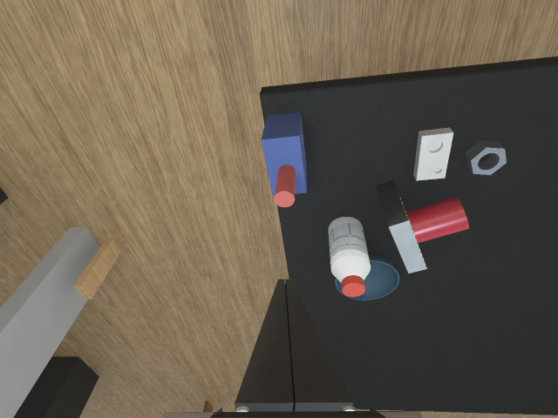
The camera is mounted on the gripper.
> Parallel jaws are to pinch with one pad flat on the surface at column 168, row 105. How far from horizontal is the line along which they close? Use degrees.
90 degrees
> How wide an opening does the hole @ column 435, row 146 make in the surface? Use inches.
0.7 in
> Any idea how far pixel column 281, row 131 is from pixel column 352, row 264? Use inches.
8.0 in
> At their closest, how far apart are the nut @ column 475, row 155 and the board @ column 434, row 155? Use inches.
1.0 in
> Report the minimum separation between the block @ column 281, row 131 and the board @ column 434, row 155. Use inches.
5.8 in
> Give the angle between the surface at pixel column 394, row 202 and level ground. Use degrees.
90 degrees
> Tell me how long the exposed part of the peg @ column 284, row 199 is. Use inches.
2.1 in
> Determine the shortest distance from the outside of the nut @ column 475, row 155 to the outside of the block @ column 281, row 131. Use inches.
8.2 in
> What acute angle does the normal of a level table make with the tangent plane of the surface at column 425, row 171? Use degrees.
90 degrees
